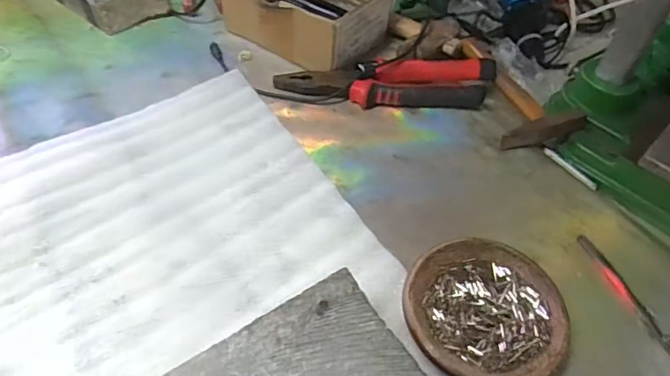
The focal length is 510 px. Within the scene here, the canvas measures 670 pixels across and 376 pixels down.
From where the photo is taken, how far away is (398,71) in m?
0.533

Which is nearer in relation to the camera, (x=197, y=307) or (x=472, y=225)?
(x=197, y=307)

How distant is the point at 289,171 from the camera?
17.43 inches

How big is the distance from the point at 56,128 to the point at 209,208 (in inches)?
7.23

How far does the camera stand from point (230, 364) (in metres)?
0.266

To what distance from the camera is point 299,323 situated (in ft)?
0.937

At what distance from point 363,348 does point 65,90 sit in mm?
404

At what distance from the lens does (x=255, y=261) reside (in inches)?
14.80

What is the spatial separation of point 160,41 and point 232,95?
13.0 cm

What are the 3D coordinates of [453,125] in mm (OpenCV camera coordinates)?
(118, -62, 504)

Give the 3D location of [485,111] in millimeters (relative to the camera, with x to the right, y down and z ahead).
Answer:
(158, -81, 534)

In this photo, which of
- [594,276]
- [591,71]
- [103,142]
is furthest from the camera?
[591,71]

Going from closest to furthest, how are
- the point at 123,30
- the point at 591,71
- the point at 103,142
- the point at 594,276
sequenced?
the point at 594,276 → the point at 103,142 → the point at 591,71 → the point at 123,30

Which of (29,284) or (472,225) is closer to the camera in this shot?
(29,284)

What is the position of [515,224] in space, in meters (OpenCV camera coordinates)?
(0.152, 0.031, 0.428)

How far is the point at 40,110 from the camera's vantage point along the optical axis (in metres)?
0.483

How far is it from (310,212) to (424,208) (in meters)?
0.098

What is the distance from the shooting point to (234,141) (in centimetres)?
46.2

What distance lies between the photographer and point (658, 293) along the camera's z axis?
15.04 inches

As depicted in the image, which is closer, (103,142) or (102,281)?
(102,281)

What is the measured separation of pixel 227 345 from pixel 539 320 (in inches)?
8.47

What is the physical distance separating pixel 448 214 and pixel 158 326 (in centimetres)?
24.4

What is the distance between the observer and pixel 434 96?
1.669ft
